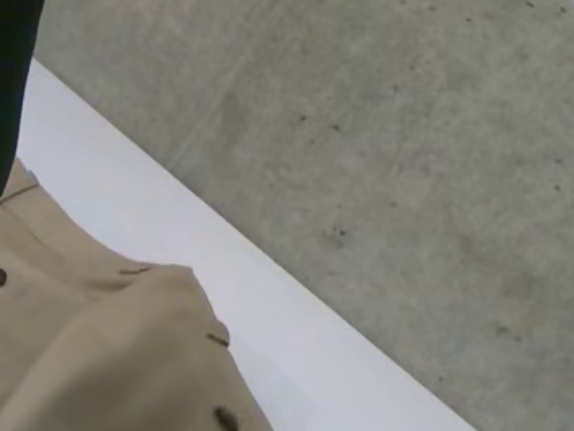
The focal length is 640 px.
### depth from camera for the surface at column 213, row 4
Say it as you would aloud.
seven hundred twenty millimetres

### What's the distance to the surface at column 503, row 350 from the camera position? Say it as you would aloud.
six hundred eighty-six millimetres

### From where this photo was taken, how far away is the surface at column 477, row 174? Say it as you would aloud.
six hundred fifty-nine millimetres

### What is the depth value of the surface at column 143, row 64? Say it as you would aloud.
seven hundred sixty-three millimetres

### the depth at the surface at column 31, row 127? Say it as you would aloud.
six hundred eighty-six millimetres

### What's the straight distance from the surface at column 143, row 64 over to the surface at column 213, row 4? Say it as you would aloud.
one hundred fourteen millimetres

